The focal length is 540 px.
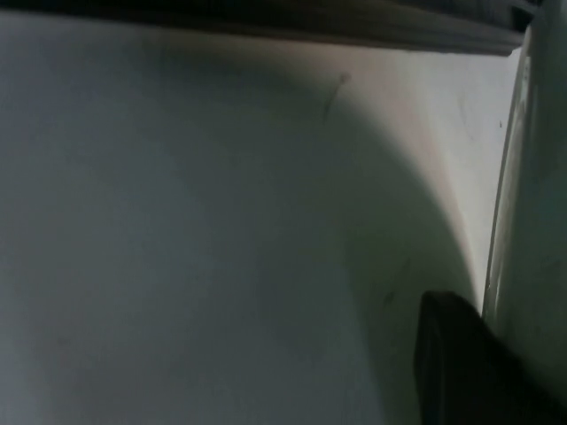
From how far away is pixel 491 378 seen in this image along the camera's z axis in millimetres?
77

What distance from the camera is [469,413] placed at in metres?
0.066

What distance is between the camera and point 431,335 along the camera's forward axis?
0.342 ft

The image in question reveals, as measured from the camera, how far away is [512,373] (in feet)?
0.259

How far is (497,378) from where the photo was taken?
7.7cm

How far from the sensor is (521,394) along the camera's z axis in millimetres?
72

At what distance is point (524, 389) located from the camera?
2.92 inches

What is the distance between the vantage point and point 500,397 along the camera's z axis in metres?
0.071

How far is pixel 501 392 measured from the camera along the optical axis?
72 mm
